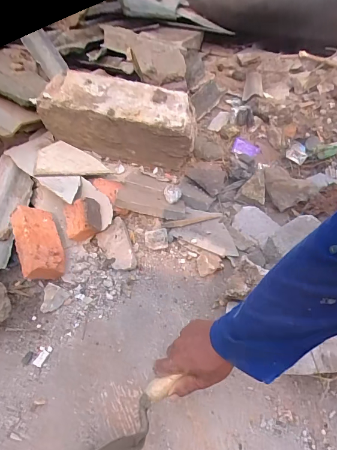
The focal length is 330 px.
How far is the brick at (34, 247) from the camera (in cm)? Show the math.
Edge pixels: (29, 206), (44, 279)
Actual size ≈ 15.7 cm
Size in pixels = sqrt((44 - 29)^2 + (279 - 206)^2) = 75 px
Depth = focal length * actual size / size in pixels = 330 * 15.7 / 75 = 69.1 cm
